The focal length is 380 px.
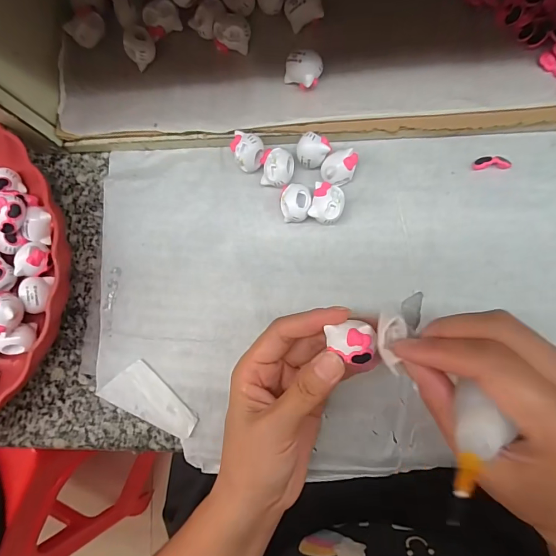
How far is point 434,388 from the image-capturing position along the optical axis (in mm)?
167

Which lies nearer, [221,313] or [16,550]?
[221,313]

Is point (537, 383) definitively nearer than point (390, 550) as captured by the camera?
Yes

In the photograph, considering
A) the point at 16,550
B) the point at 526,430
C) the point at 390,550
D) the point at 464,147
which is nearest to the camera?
the point at 526,430

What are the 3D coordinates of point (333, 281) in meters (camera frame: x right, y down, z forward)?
(0.038, 0.002, 0.257)

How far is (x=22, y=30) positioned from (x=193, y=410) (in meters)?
0.265

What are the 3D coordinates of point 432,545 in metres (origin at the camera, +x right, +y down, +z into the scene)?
(0.094, 0.162, 0.230)

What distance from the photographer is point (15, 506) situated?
0.545 meters

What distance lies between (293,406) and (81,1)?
0.309 m

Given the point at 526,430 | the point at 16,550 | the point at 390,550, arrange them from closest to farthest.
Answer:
the point at 526,430 → the point at 390,550 → the point at 16,550

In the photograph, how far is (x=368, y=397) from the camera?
248 millimetres

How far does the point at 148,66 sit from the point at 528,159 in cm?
27.0

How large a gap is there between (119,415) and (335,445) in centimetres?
15.2

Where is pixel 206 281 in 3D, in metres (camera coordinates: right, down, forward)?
(-0.050, 0.002, 0.266)

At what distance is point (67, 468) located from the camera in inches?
24.73

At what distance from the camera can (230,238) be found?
0.266 metres

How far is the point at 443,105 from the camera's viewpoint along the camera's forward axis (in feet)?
0.813

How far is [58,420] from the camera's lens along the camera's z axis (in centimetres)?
27.6

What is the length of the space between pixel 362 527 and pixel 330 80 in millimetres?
302

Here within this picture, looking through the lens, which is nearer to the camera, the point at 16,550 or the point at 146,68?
the point at 146,68

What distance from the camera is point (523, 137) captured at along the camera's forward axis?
0.830 feet

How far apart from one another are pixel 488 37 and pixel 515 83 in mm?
38

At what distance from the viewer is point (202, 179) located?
277 mm
